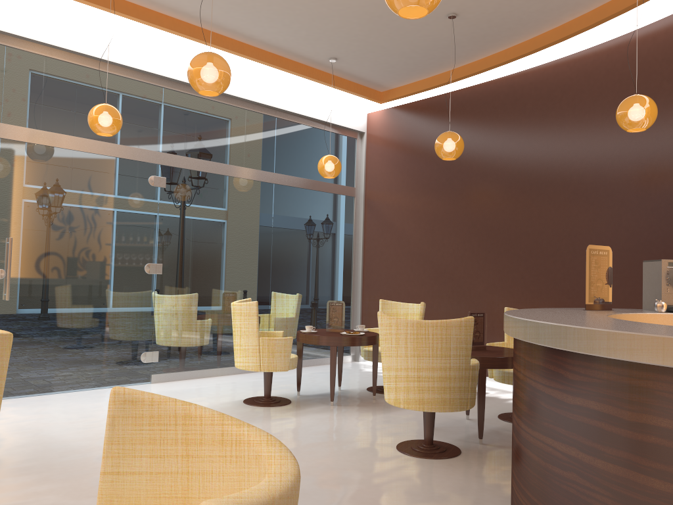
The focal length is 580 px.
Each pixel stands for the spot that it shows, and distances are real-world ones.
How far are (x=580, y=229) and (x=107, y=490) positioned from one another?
5982 mm

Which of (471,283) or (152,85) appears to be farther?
(471,283)

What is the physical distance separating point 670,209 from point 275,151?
473 centimetres

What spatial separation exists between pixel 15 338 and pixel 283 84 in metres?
4.49

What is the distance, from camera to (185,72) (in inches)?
269

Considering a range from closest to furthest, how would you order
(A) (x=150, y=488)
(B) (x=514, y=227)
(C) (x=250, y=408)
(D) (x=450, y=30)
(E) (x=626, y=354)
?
(A) (x=150, y=488)
(E) (x=626, y=354)
(C) (x=250, y=408)
(D) (x=450, y=30)
(B) (x=514, y=227)

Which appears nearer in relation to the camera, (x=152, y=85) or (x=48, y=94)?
(x=48, y=94)

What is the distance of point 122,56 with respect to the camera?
6.33 m

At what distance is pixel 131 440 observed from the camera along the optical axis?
3.82 feet

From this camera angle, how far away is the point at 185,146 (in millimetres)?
6927

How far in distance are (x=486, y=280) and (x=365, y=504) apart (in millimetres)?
4466

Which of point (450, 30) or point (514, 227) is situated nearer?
point (450, 30)

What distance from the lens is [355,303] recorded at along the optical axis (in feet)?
29.1

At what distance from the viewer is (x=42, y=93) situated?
5.84m

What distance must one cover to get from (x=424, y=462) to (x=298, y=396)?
232cm

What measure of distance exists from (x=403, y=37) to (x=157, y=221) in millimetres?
3504

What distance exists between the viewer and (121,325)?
6.37m

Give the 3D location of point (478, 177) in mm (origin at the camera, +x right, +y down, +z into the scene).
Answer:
(1809, -957, 7411)

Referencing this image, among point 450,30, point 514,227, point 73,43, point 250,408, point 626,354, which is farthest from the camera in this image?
point 514,227

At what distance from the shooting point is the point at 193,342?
698 centimetres

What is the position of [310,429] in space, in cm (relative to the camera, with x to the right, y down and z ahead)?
(-21, 146, 481)

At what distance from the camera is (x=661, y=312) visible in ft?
12.0

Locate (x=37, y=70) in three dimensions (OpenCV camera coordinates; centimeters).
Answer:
(-298, -182, 581)
